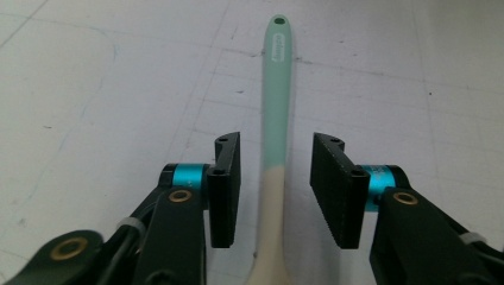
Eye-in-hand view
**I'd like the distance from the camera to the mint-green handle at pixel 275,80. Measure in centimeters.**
14 cm

